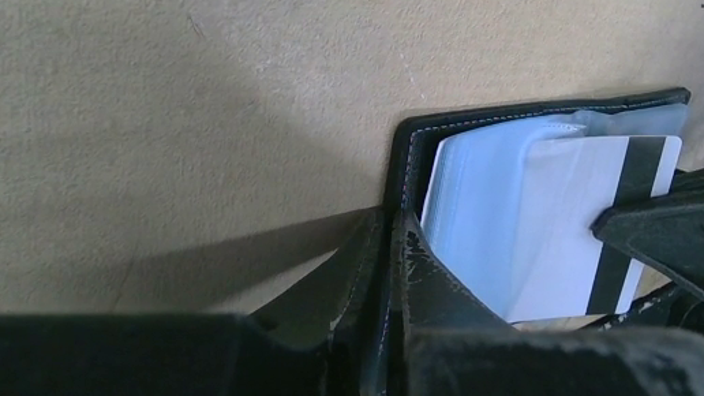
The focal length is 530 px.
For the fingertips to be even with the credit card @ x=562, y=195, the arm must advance 0.026 m.
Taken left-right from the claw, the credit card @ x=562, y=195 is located 0.058 m right.
